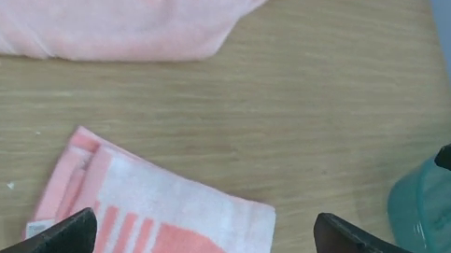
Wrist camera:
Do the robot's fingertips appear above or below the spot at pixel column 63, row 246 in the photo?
Above.
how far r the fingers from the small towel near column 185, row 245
Around 22.0 cm.
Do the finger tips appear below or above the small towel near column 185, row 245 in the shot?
Above.
